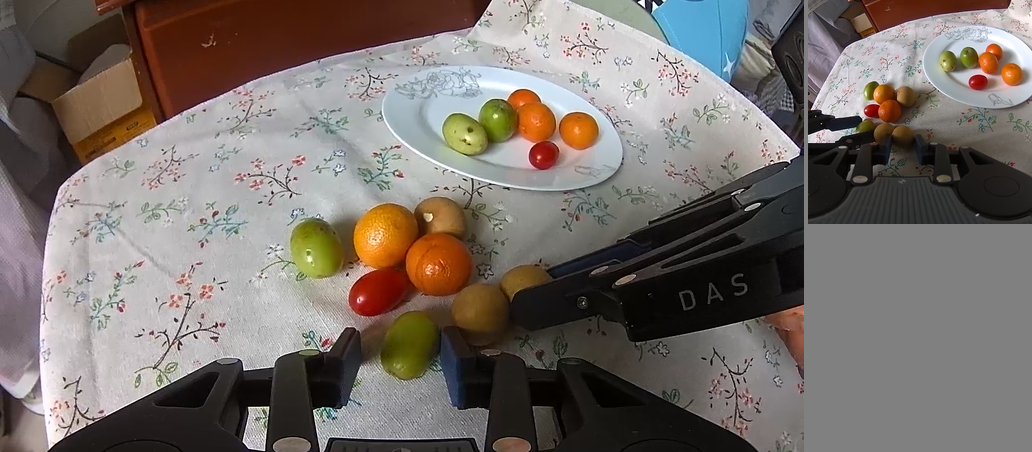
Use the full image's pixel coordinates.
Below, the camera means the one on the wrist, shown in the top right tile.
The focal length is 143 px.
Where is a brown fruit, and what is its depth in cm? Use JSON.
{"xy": [903, 136], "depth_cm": 13.9}
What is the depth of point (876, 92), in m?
0.21
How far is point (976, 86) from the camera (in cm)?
16.6
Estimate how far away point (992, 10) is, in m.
0.25
